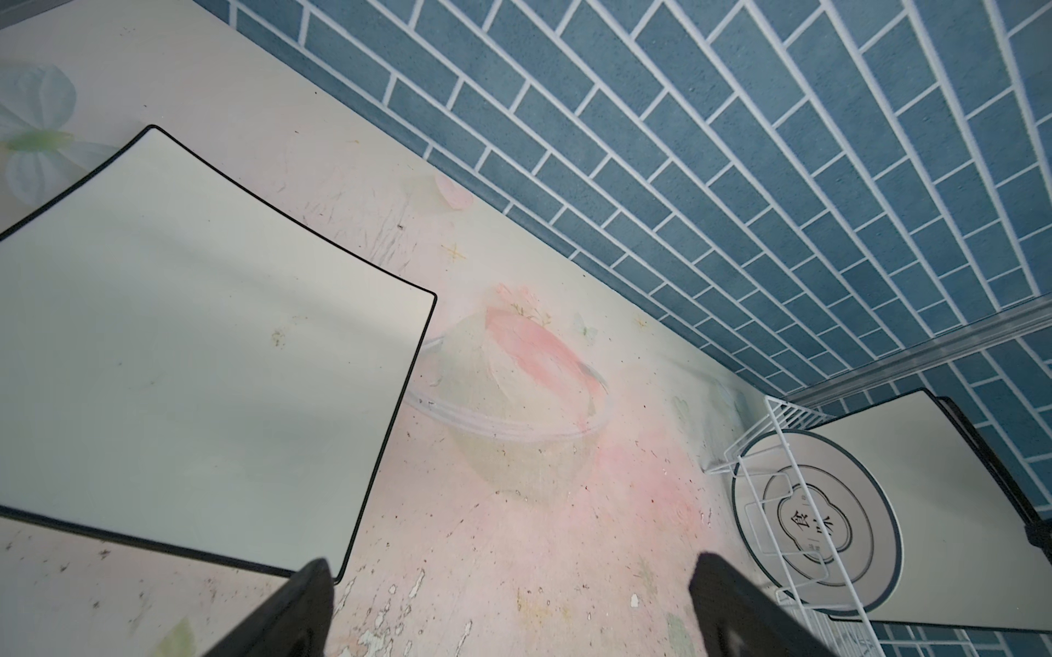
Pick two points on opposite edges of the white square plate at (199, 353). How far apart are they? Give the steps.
Actual span ≈ 22.5 cm
Opposite edges: (127, 535), (244, 189)
Span in the image = sqrt((244 - 127)^2 + (535 - 189)^2) = 365 px
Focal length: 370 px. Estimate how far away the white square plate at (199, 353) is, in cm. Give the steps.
Distance from the camera = focal length * actual span / span in the image = 370 * 22.5 / 365 = 22.8 cm
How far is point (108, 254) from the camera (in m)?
0.225
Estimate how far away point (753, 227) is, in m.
0.519
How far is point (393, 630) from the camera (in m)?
0.224
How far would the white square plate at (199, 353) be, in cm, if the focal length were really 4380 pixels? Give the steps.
Distance from the camera = focal length * actual span / span in the image = 4380 * 22.5 / 365 = 270.0 cm
